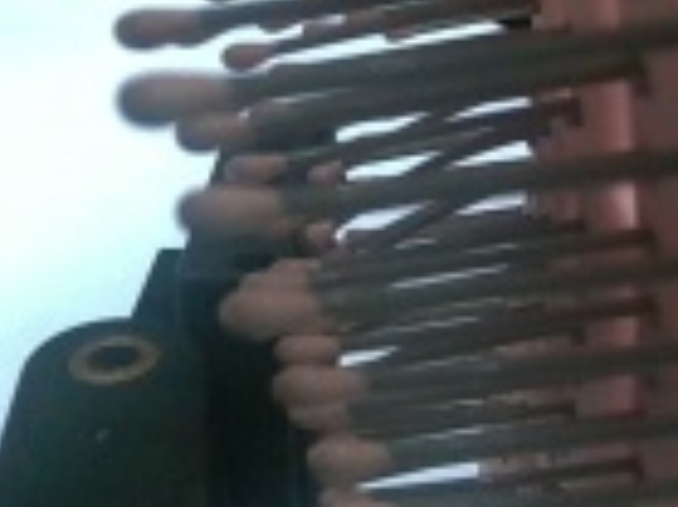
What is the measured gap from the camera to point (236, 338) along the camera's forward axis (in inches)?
3.31

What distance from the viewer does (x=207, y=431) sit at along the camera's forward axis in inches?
2.84

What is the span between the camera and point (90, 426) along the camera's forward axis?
7.2cm

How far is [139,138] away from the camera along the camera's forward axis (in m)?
0.38

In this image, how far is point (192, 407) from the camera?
0.07m

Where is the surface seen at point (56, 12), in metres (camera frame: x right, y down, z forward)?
(-0.113, -0.097, 0.421)

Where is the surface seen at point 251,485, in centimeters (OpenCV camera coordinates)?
(-0.7, 1.8, 8.7)

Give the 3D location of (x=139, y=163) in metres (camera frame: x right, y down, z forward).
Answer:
(-0.069, -0.032, 0.367)

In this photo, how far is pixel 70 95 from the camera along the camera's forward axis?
15.21 inches

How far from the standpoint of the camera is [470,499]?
0.07m

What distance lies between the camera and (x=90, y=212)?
345mm

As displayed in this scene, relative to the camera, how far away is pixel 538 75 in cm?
5.5

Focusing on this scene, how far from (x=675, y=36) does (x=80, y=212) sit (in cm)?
31.0
